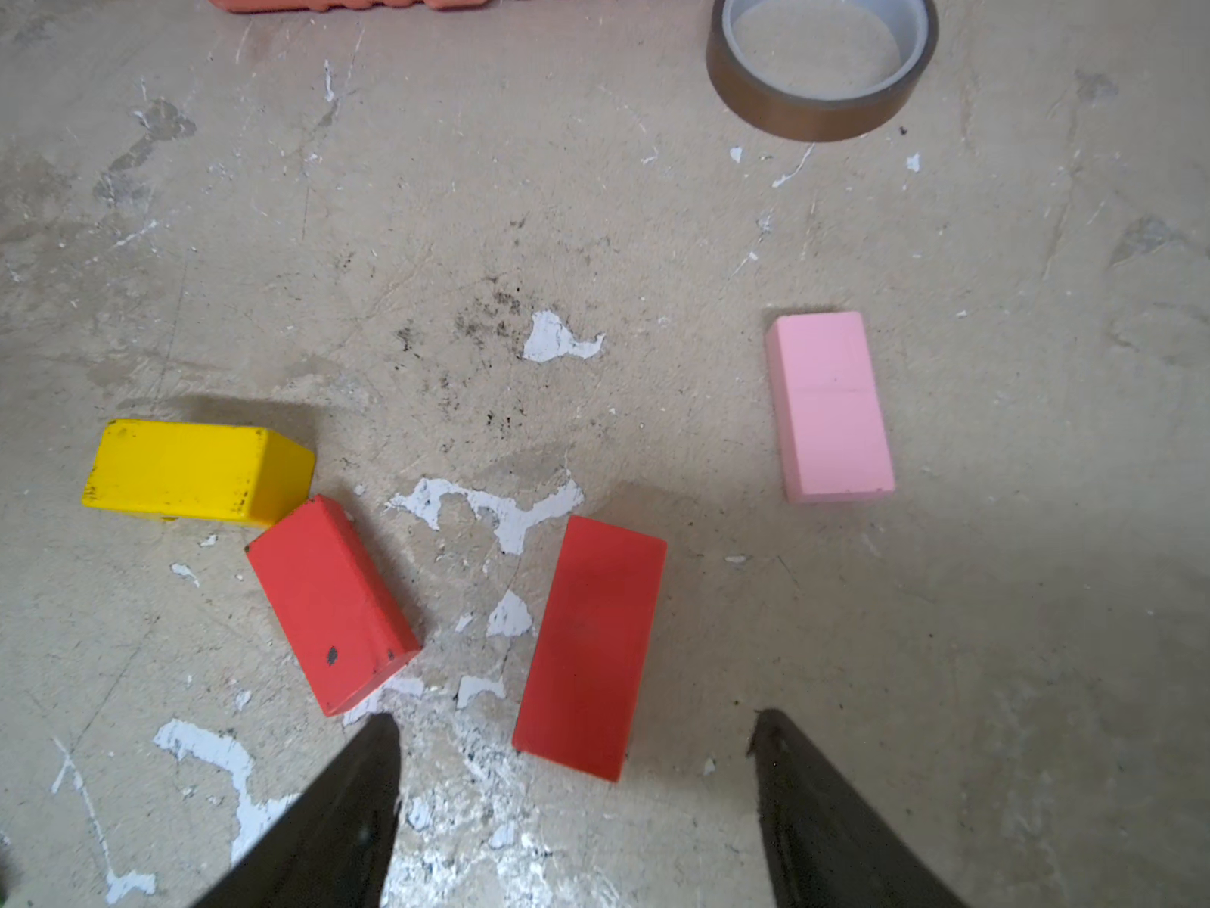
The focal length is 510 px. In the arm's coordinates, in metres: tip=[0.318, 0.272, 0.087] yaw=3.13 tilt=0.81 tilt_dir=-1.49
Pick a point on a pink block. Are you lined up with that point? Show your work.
Pink block: at (829, 405)
Where the gripper would land if lowered vertically: (584, 713)
Error right in the picture ≈ 0.082 m
Error up in the picture ≈ 0.086 m
Picture right, in the arm's axes = (cos(yaw), sin(yaw)) = (cos(3.13), sin(3.13)) = (-1.000, 0.012)
Picture up, in the arm's axes = (-sin(yaw), cos(yaw)) = (-0.012, -1.000)
Move = error right * picture right + error up * picture up = 0.082 * (-1.000, 0.012) + 0.086 * (-0.012, -1.000) = (-0.083, -0.085) m
Goal = tip + move = (0.318, 0.272) + (-0.083, -0.085) = (0.235, 0.187) m
Length of the move = sqrt((-0.083)^2 + (-0.085)^2) = 0.119 m
Lined up (within 0.02 m)? 0.119 >= 0.02, so no
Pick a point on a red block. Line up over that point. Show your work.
Red block: at (587, 645)
Where the gripper would land if lowered vertically: (584, 713)
Error right in the picture ≈ 0.001 m
Error up in the picture ≈ 0.016 m
Picture right, in the arm's axes = (cos(yaw), sin(yaw)) = (cos(3.13), sin(3.13)) = (-1.000, 0.012)
Picture up, in the arm's axes = (-sin(yaw), cos(yaw)) = (-0.012, -1.000)
Move = error right * picture right + error up * picture up = 0.001 * (-1.000, 0.012) + 0.016 * (-0.012, -1.000) = (-0.001, -0.016) m
Goal = tip + move = (0.318, 0.272) + (-0.001, -0.016) = (0.317, 0.256) m
Length of the move = sqrt((-0.001)^2 + (-0.016)^2) = 0.016 m
Lined up before the move (within 0.02 m)? 0.016 < 0.02, so yes
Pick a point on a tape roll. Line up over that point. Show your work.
Tape roll: at (822, 71)
Where the gripper would land if lowered vertically: (584, 713)
Error right in the picture ≈ 0.107 m
Error up in the picture ≈ 0.239 m
Picture right, in the arm's axes = (cos(yaw), sin(yaw)) = (cos(3.13), sin(3.13)) = (-1.000, 0.012)
Picture up, in the arm's axes = (-sin(yaw), cos(yaw)) = (-0.012, -1.000)
Move = error right * picture right + error up * picture up = 0.107 * (-1.000, 0.012) + 0.239 * (-0.012, -1.000) = (-0.110, -0.238) m
Goal = tip + move = (0.318, 0.272) + (-0.110, -0.238) = (0.208, 0.034) m
Length of the move = sqrt((-0.110)^2 + (-0.238)^2) = 0.262 m
Lined up before the move (within 0.02 m)? 0.262 >= 0.02, so no
